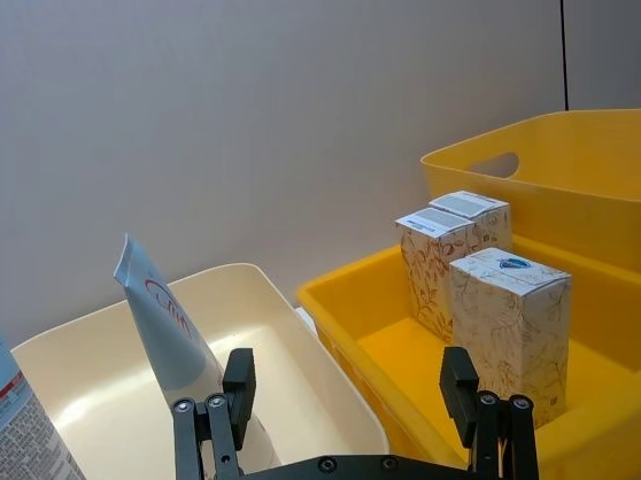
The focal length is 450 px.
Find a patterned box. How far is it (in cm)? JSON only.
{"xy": [511, 301], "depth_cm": 23.4}
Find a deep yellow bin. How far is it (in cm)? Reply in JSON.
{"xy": [634, 389], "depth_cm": 19.3}
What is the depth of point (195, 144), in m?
0.43
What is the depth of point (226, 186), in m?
0.45
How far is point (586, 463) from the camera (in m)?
0.20
